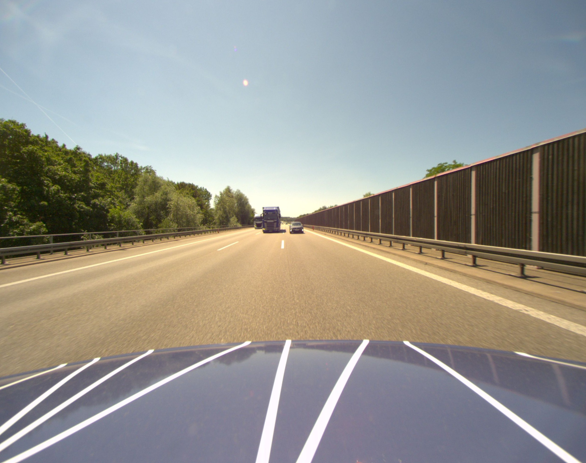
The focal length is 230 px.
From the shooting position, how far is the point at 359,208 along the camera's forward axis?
20.7 metres

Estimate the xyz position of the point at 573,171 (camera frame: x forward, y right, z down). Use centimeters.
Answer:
(535, 643, -138)

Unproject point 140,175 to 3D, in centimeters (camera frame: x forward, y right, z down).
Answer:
(4492, -3065, -1124)

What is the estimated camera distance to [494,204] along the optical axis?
24.2 feet

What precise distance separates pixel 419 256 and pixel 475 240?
1.96 m

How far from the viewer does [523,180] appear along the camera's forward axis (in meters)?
6.51

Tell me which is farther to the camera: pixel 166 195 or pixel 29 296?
pixel 166 195

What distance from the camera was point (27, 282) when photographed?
279 inches

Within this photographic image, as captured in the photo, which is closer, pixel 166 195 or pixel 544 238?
pixel 544 238

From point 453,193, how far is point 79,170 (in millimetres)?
27311

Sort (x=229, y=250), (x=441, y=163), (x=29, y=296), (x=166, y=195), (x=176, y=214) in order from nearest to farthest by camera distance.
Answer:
(x=29, y=296), (x=229, y=250), (x=176, y=214), (x=166, y=195), (x=441, y=163)

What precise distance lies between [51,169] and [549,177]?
27.4 m

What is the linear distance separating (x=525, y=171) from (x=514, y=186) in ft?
1.65

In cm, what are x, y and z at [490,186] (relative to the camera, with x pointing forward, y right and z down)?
(749, 636, -147)

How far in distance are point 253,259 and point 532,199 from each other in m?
9.49

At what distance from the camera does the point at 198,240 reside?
2245 cm

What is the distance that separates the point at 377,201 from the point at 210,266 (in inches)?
492

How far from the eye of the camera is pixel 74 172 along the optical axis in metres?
19.4

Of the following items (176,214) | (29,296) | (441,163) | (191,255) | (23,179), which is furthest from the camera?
(441,163)

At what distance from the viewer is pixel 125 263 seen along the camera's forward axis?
34.2 feet

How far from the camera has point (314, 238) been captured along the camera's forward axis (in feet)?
68.9

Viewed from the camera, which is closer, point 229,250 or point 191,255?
point 191,255

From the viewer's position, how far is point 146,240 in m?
18.3
